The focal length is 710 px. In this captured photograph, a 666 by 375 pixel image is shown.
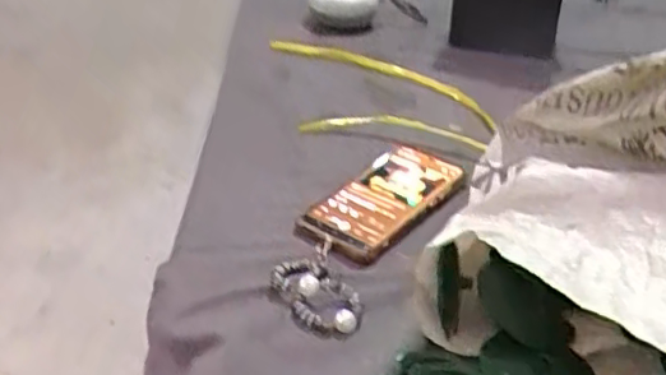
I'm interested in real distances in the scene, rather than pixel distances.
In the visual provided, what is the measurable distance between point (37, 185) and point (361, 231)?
1375mm

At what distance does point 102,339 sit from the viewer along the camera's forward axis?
1.439 meters

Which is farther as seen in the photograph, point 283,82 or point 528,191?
point 283,82

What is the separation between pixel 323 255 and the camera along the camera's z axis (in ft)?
1.815

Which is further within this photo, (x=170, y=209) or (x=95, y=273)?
(x=170, y=209)

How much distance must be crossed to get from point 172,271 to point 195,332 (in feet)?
0.238

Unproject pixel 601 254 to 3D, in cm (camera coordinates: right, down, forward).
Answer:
(17.0, 4.2, 44.9)

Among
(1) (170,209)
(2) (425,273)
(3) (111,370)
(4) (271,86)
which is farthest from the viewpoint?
(1) (170,209)

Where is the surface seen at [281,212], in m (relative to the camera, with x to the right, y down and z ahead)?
(-0.045, 0.022, 0.622)

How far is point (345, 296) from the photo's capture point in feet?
1.670

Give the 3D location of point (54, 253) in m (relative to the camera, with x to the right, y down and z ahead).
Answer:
(-0.615, 0.145, 1.566)

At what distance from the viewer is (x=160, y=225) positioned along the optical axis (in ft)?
5.608

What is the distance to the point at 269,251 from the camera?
56.4cm

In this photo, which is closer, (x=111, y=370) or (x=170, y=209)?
(x=111, y=370)

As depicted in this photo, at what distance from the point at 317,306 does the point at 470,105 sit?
359 millimetres

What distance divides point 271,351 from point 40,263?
4.064 feet

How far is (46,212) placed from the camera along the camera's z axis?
65.25 inches

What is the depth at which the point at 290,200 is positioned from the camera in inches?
25.10

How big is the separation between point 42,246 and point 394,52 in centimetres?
101.1

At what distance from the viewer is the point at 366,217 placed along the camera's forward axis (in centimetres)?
58.6

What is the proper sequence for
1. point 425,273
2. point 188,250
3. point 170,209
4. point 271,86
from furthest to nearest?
point 170,209
point 271,86
point 188,250
point 425,273

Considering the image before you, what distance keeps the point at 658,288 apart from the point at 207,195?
0.385 m

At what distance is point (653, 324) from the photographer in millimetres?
387
